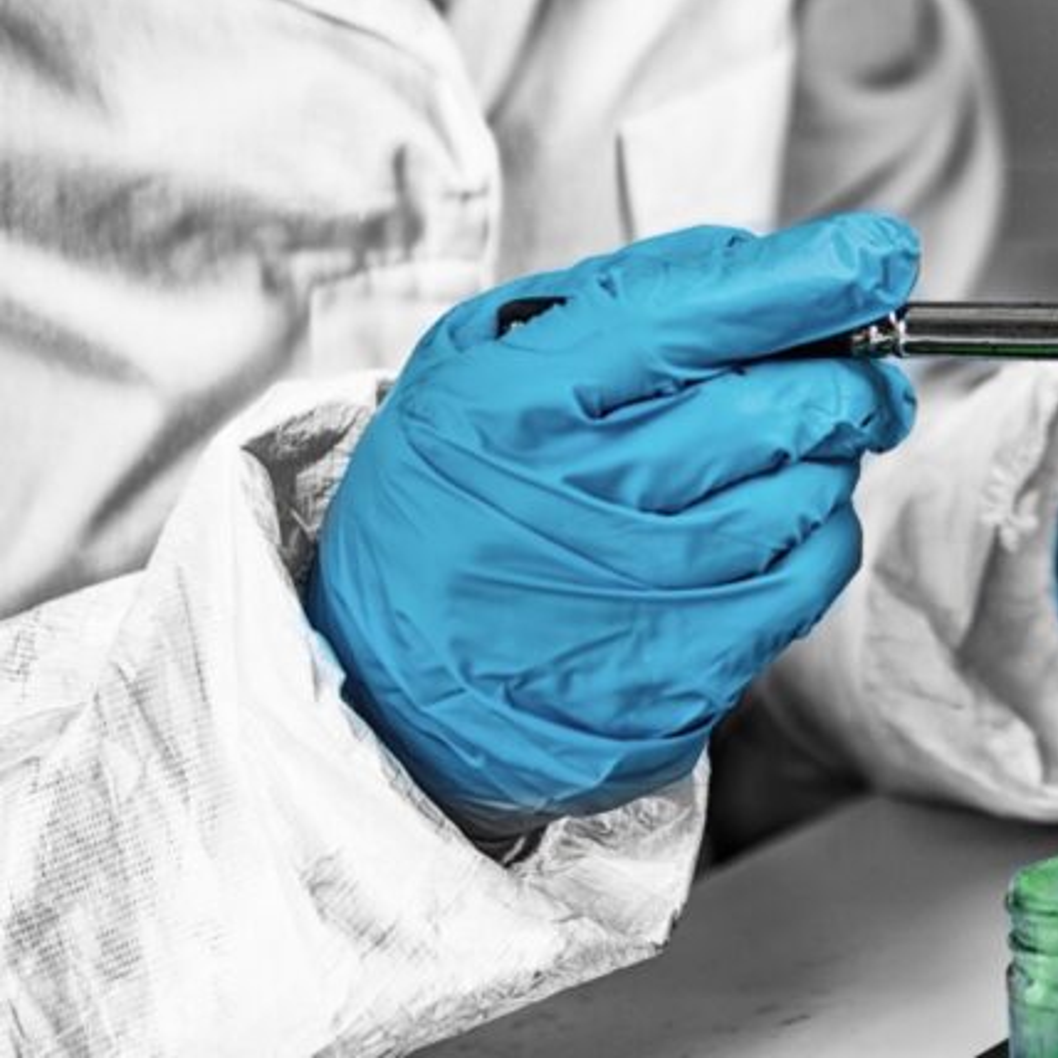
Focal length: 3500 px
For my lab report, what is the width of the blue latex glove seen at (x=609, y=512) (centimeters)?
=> Approx. 8.6 centimeters
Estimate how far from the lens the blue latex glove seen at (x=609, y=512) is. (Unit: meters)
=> Approx. 0.636 meters
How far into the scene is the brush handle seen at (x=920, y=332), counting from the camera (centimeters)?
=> Approx. 63.4 centimeters
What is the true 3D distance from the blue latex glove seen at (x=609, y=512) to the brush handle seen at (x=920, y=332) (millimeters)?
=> Approx. 65 millimeters
